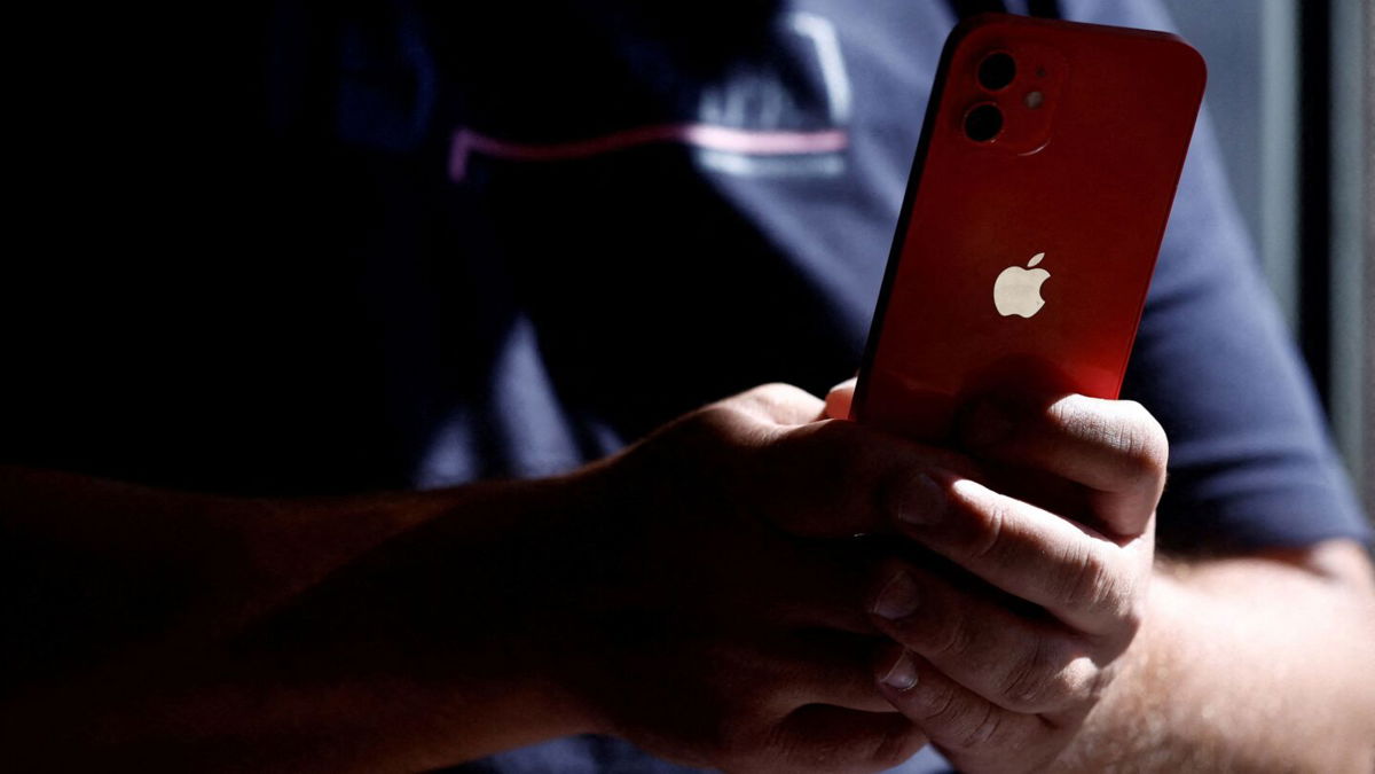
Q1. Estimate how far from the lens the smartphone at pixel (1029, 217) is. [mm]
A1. 404 mm

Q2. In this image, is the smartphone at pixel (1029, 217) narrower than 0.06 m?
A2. No

